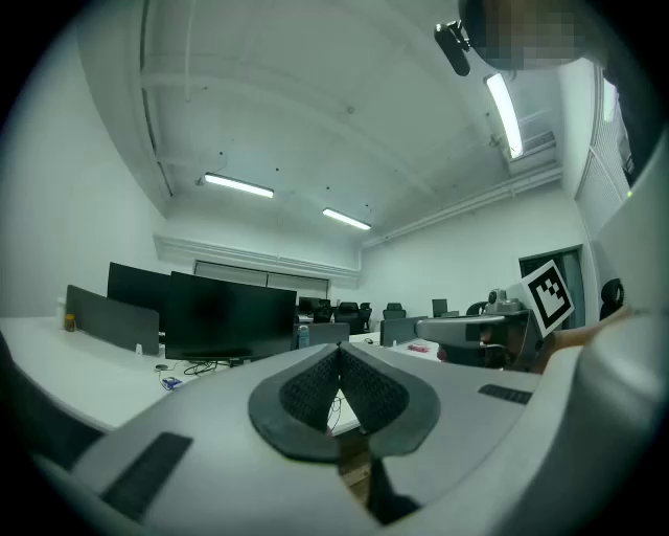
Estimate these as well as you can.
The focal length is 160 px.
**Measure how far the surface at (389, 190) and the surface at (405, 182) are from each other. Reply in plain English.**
About 0.37 meters.

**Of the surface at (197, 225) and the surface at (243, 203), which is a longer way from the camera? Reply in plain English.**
The surface at (243, 203) is more distant.

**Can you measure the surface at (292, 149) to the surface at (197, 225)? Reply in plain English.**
That's roughly 2.63 meters.

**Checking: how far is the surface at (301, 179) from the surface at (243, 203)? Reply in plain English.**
I'd say 1.64 meters.

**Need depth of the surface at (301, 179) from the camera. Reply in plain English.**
Estimated at 2.90 meters.

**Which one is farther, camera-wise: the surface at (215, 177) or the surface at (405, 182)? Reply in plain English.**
I'd go with the surface at (405, 182).

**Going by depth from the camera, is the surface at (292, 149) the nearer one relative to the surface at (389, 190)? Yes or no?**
yes

